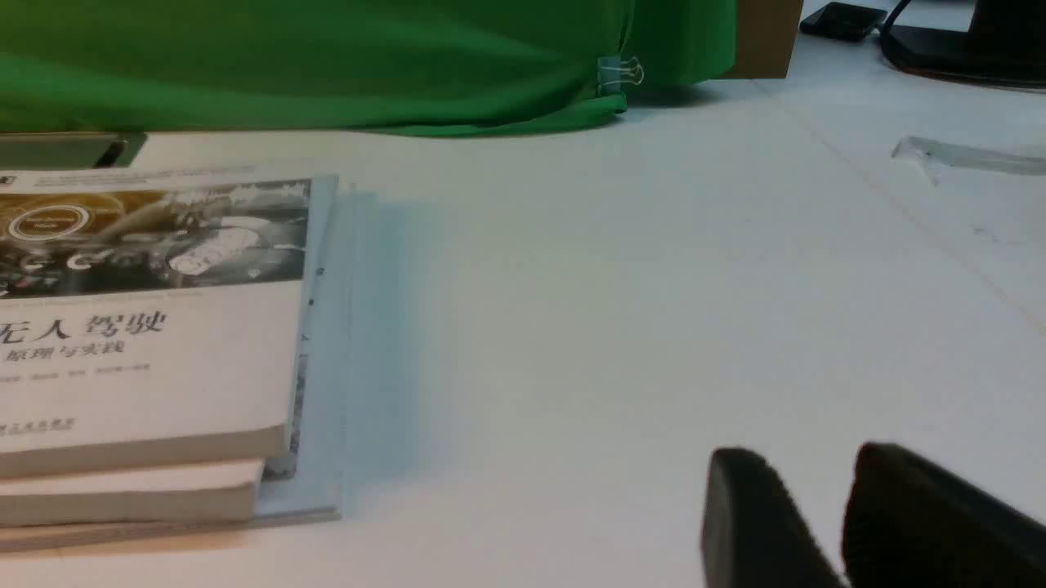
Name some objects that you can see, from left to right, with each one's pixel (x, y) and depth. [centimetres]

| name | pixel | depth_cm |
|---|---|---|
| book | [148, 318] | 33.1 |
| book | [221, 491] | 26.8 |
| book | [314, 493] | 29.1 |
| green cloth | [415, 67] | 58.2 |
| metal binder clip | [613, 72] | 60.3 |
| black monitor stand | [1004, 43] | 70.3 |

